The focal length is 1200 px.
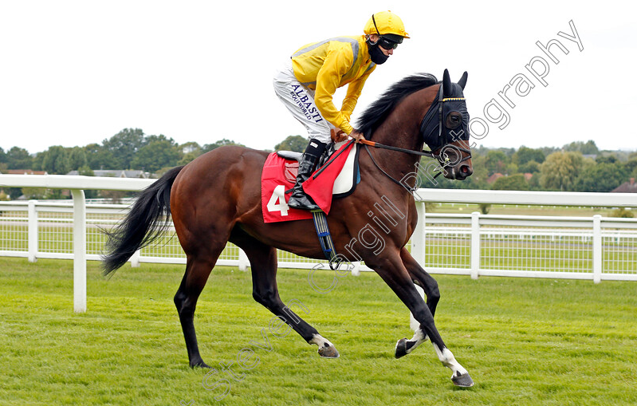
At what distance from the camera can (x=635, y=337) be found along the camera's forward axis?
9429 mm

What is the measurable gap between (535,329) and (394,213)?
3.03 m

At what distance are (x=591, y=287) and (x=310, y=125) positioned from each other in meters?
9.52

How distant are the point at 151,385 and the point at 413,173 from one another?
2152 mm

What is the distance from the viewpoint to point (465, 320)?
11.0m

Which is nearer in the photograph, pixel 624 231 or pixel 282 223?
pixel 282 223

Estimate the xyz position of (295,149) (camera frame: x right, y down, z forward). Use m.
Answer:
(-0.22, -0.50, 11.16)

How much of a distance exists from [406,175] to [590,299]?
25.4ft

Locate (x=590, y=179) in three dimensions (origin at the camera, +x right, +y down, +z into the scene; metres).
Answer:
(17.08, -1.45, 75.09)

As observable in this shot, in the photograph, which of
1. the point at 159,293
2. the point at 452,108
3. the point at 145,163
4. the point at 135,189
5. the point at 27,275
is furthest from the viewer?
the point at 145,163

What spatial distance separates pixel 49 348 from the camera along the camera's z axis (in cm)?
819

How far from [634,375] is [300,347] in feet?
8.52

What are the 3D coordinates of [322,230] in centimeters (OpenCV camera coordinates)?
(3, 18, 770)

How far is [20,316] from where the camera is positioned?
10258 millimetres

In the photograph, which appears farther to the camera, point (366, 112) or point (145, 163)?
point (145, 163)

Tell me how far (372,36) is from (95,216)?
14.6 meters

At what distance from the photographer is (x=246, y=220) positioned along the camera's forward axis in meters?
8.23

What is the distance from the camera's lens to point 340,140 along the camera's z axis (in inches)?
312

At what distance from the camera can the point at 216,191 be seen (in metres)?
8.36

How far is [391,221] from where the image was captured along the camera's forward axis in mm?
7398

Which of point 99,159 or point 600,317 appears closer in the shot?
point 600,317

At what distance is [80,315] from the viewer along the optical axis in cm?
1057

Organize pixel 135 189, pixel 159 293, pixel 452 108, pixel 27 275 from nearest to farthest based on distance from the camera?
pixel 452 108, pixel 135 189, pixel 159 293, pixel 27 275
